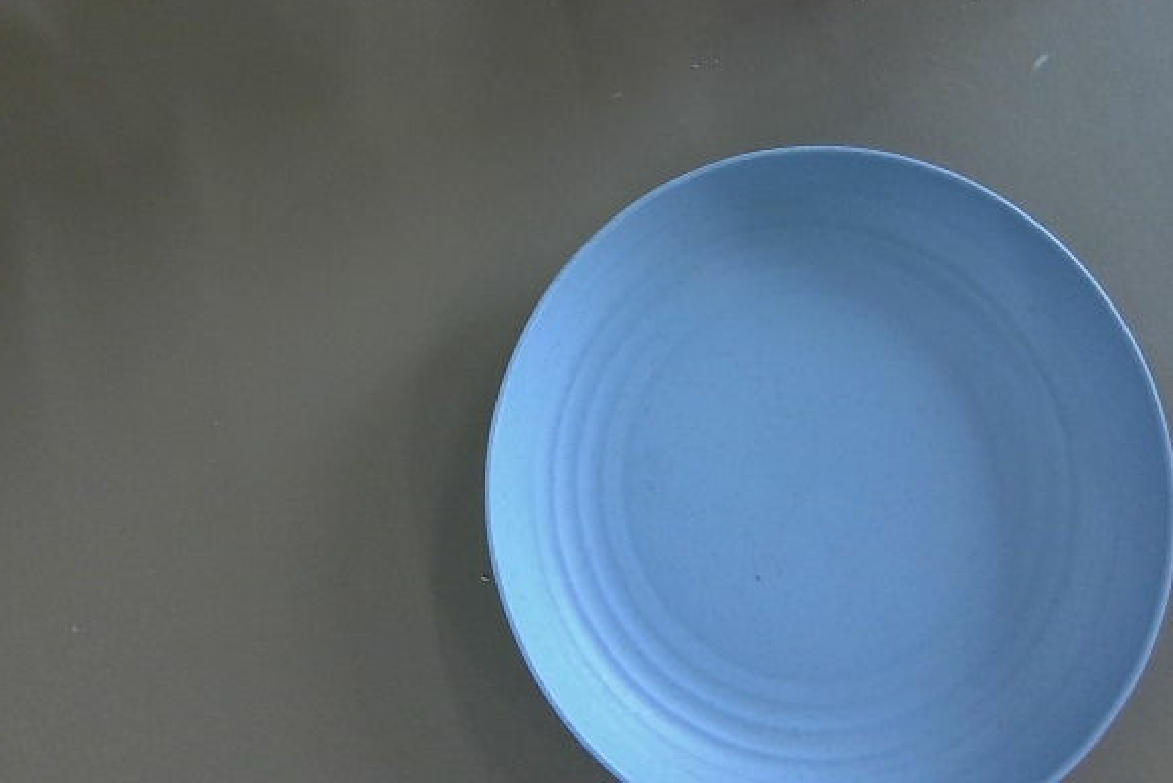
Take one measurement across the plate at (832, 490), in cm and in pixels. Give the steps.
True span ≈ 22.8 cm
Opposite edges: (490, 465), (1171, 465)
Span in the image = 1171 - 490 = 681 px
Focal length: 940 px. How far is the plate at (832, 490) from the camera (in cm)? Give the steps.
Depth = focal length × true span / span in the image = 940 × 22.8 / 681 = 31.5 cm
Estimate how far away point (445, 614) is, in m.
0.32
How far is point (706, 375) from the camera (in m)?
0.33
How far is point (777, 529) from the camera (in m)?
0.33
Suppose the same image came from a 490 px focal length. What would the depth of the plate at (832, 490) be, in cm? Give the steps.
Depth = focal length × true span / span in the image = 490 × 22.8 / 681 = 16.4 cm
